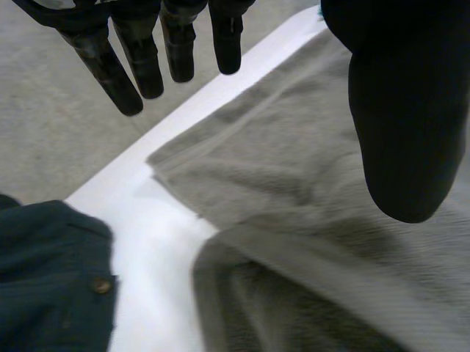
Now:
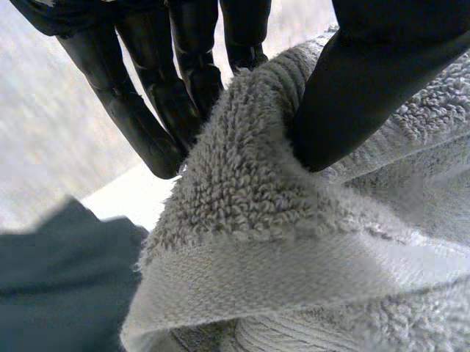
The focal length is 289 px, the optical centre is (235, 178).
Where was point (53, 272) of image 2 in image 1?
out of view
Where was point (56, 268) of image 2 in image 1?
out of view
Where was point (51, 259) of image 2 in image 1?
out of view
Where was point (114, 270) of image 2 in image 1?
[31, 256]
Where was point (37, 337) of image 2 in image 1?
out of view
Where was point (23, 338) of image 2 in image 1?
out of view
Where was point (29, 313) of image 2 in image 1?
out of view
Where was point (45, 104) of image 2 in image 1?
out of view
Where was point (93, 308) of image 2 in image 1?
out of view
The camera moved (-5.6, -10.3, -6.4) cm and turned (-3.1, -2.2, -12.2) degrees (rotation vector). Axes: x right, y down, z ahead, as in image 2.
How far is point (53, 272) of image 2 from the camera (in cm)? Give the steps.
In image 1: out of view, so can't triangulate
Depth ≈ 33.7 cm
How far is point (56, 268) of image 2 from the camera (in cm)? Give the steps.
In image 1: out of view, so can't triangulate
Depth ≈ 34.2 cm
